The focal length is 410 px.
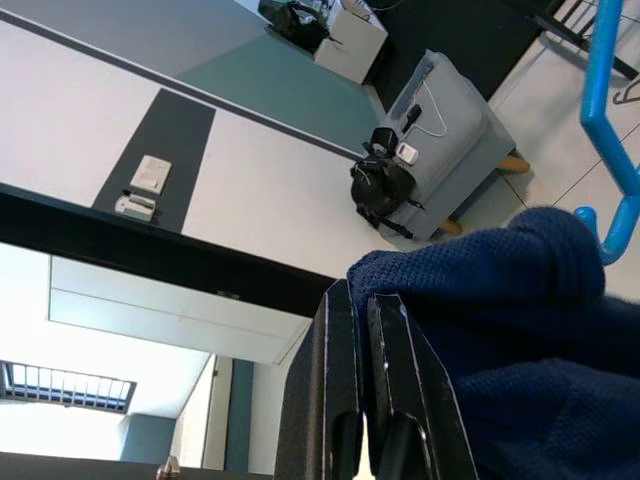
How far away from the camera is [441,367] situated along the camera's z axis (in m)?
0.07

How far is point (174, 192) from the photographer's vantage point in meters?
1.08

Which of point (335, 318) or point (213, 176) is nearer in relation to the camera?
point (335, 318)

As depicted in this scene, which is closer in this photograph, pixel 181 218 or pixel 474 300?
pixel 474 300

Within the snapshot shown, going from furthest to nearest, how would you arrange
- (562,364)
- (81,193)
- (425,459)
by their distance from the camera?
1. (81,193)
2. (562,364)
3. (425,459)

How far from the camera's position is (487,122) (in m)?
1.08

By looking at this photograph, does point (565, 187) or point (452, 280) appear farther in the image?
point (565, 187)

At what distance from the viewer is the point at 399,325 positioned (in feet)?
0.26

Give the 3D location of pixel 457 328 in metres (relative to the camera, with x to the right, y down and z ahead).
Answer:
(0.033, 0.022, 0.099)

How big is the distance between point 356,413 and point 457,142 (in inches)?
44.55

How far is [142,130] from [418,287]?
51.23 inches

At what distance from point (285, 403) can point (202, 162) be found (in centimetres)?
122.6

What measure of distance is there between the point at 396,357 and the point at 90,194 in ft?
3.50

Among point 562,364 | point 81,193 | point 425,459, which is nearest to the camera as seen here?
point 425,459

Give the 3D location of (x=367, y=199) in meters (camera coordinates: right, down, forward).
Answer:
(0.139, -0.115, 1.235)

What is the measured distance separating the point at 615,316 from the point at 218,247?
977 millimetres

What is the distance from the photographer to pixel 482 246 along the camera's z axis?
0.09 meters

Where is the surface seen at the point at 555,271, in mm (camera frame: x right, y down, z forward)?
(52, 8, 90)

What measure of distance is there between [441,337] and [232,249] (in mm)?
963

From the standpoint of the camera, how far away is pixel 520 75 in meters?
1.33

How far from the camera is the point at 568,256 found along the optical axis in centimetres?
8.8

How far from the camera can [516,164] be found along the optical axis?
1.17 metres

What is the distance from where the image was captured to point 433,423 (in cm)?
6.4
